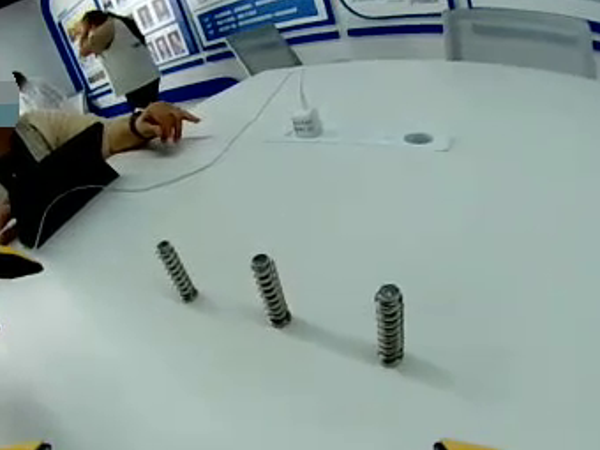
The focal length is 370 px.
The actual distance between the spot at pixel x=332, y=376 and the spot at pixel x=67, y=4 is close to 4524 millimeters.
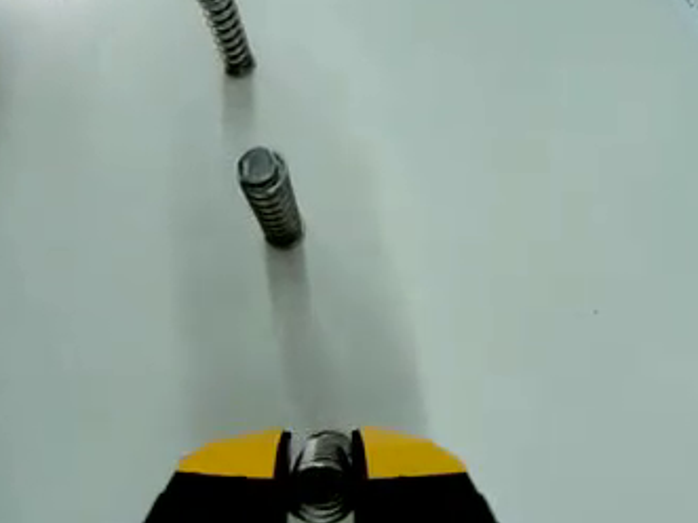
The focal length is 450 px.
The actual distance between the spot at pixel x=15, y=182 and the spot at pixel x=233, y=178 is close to 129 millimeters.
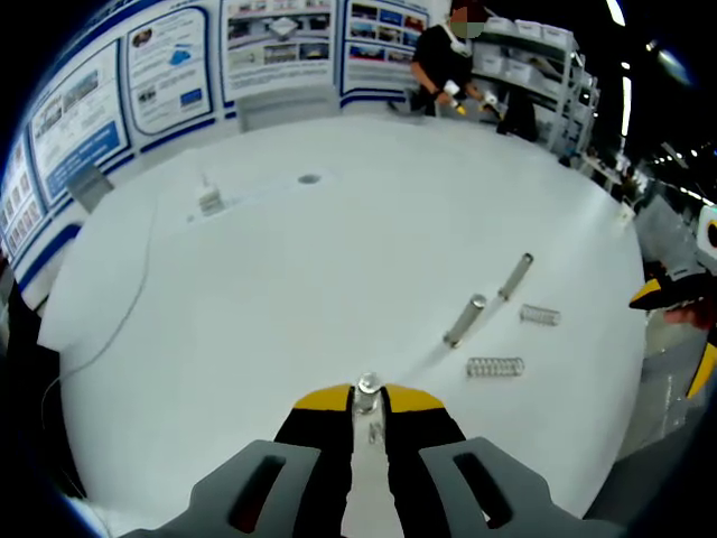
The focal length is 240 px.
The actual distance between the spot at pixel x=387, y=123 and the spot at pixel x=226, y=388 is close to 913 millimeters.
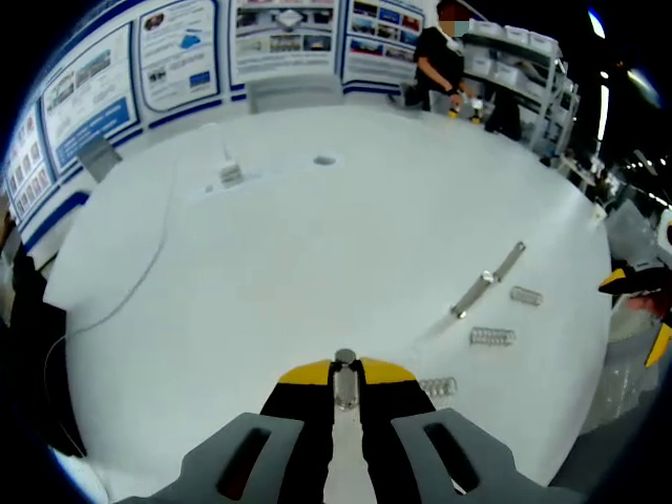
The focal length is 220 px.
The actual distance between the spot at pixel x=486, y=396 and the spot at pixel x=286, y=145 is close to 541 millimeters.
